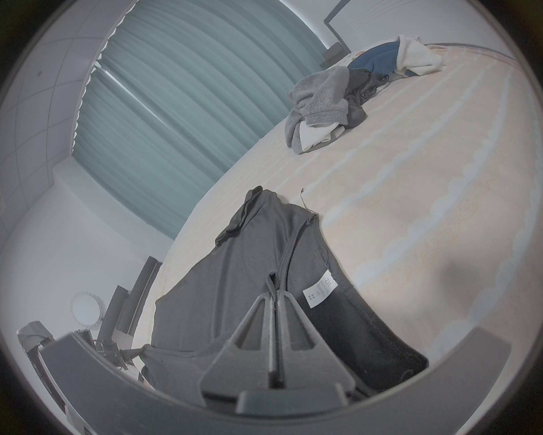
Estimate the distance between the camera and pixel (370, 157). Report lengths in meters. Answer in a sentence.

The distance between the camera and pixel (370, 157) comes out to 0.170 m.

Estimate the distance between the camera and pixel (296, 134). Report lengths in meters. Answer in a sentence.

The distance between the camera and pixel (296, 134) comes out to 0.334 m.

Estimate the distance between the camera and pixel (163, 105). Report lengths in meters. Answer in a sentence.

The distance between the camera and pixel (163, 105) comes out to 1.074 m.

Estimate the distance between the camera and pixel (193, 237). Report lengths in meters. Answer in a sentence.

The distance between the camera and pixel (193, 237) comes out to 0.603 m.

